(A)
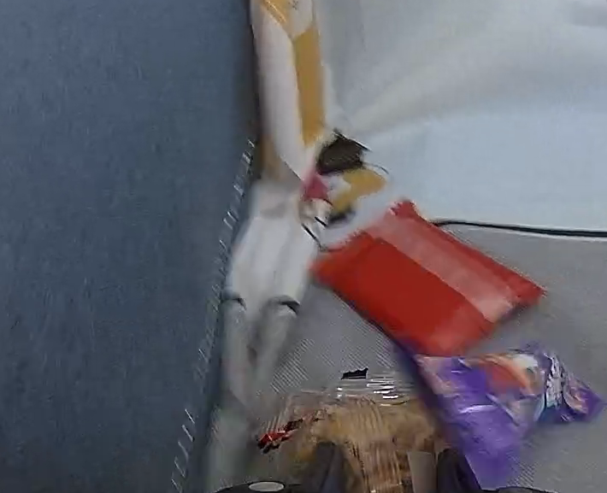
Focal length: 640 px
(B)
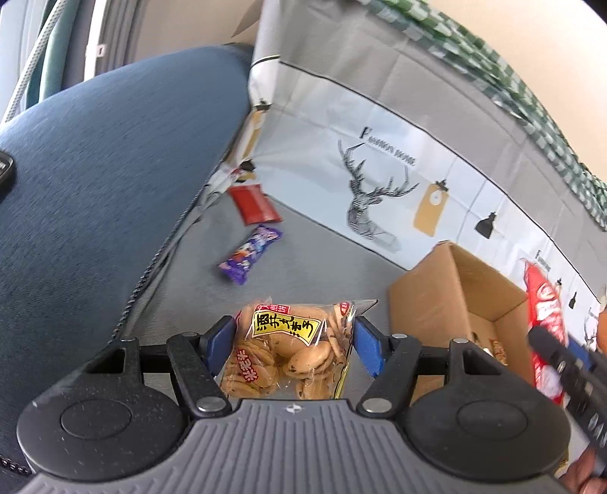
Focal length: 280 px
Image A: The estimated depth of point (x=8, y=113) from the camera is 145 millimeters.
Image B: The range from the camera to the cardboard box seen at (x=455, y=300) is 283 millimeters.
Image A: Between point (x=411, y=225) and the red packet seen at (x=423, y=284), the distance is 35 millimeters.
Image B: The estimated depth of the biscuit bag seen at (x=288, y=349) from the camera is 128 millimeters.
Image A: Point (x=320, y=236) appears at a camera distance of 297 millimeters.
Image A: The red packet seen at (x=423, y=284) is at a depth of 247 millimeters.
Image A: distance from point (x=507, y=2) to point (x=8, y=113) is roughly 289 millimeters
